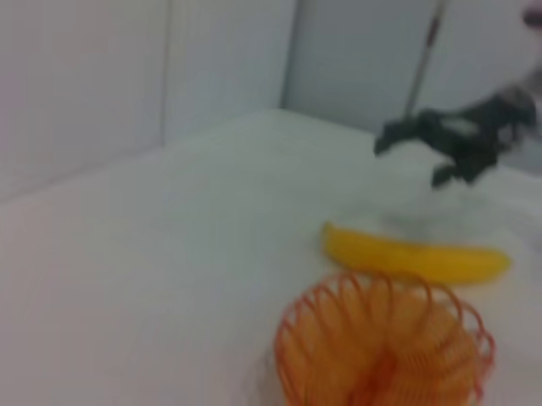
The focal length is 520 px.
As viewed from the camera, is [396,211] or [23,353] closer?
[23,353]

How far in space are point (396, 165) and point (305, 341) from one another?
507 millimetres

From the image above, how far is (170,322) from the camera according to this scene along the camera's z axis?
0.395 meters

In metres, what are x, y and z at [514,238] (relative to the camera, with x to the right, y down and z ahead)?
(0.285, 0.042, 0.614)

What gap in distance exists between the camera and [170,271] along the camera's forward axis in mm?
459

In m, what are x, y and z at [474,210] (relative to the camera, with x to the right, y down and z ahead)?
(0.264, 0.010, 0.679)

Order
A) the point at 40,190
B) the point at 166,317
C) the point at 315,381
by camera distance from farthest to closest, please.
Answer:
the point at 40,190, the point at 166,317, the point at 315,381

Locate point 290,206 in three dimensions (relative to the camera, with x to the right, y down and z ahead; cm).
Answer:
(2.3, 0.4, 61.9)

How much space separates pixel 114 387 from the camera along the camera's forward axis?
33.0 centimetres

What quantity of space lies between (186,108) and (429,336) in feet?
1.686

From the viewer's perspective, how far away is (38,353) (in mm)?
350

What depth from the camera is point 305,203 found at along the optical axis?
629 mm

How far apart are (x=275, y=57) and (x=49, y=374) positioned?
760 millimetres

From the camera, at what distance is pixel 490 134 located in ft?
1.682

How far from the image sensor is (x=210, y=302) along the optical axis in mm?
426

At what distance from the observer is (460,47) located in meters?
0.884

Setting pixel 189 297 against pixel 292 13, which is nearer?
pixel 189 297

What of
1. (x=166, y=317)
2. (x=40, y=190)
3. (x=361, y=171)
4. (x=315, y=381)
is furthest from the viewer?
(x=361, y=171)

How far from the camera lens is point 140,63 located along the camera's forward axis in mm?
646

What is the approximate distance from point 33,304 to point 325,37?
0.759 m

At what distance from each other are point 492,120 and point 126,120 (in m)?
0.426

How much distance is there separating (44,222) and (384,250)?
1.083 ft
